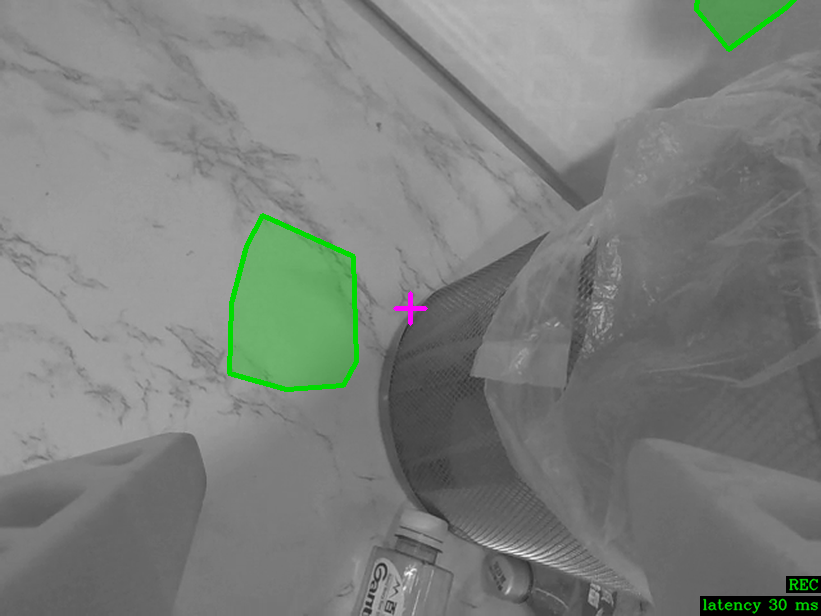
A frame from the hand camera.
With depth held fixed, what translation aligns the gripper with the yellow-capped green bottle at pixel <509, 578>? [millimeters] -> 67 mm right and 265 mm down, then it's aligned.
